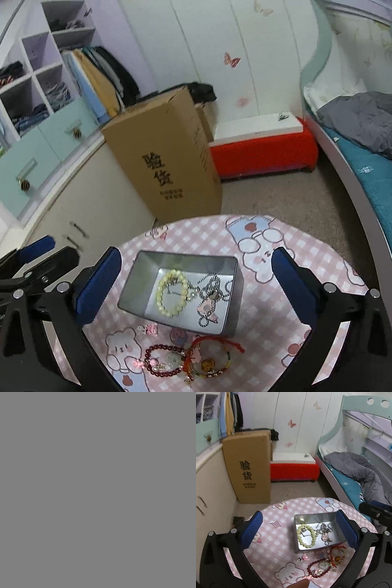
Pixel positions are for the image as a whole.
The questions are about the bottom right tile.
the metal tin at pixel (330, 514) depth estimate - 25.3 cm
z offset the spot at (304, 438) from the spot at (325, 500) - 96.6 cm
camera depth of the spot at (271, 416) - 98.0 cm
the spot at (335, 446) depth from viewpoint - 146.1 cm
